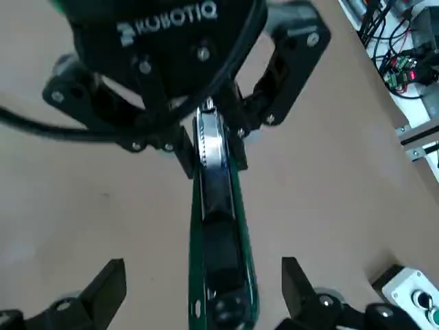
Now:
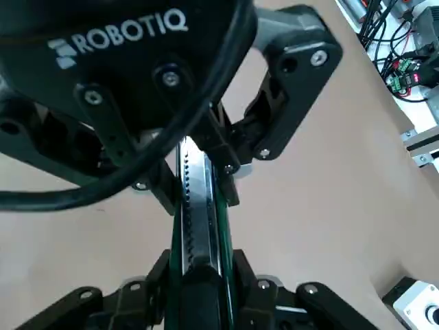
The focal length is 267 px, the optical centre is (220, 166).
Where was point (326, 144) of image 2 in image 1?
[323, 137]
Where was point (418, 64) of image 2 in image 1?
[414, 62]
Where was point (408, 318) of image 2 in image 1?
[395, 301]
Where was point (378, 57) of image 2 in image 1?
[377, 54]
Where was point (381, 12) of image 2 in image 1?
[381, 10]
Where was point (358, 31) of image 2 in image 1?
[358, 28]
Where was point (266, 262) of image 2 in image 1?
[263, 248]
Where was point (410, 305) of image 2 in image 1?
[397, 289]
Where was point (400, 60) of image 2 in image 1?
[398, 58]
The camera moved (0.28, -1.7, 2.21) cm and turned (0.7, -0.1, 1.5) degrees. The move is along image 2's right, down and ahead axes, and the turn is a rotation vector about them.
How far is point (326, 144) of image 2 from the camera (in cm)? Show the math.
Match in image 1: (323, 137)
Lens distortion: small
Without the rotation = (323, 137) rotated by (-0.7, 0.1, -1.5) degrees = (323, 138)
Parallax in y = 138 - 144 = -6 px, too small to triangulate
Depth ≈ 57.8 cm
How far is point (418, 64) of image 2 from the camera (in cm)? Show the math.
Match in image 1: (414, 62)
Lens distortion: small
Without the rotation = (414, 62) rotated by (-0.7, 0.1, -1.5) degrees = (411, 61)
Parallax in x = 411 - 418 = -7 px, too small to triangulate
Depth ≈ 60.6 cm
